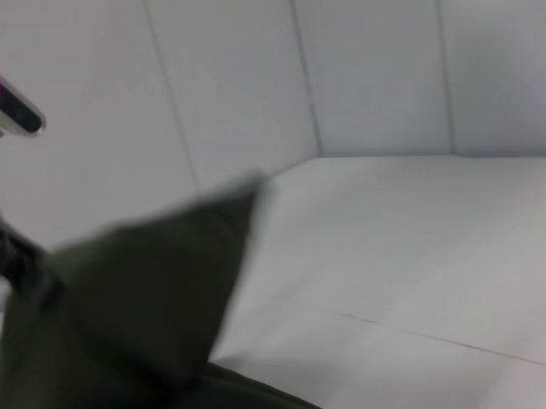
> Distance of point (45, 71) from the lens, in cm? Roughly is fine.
Point (45, 71) has a depth from the camera of 92 cm.
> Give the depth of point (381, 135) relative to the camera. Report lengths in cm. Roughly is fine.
Measured from the camera, point (381, 135) is 122 cm away.
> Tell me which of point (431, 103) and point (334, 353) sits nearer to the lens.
Comparing how far point (431, 103) and point (334, 353) are from the camera, the nearer is point (334, 353).
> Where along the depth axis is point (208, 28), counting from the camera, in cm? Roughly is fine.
Point (208, 28) has a depth from the camera of 112 cm.
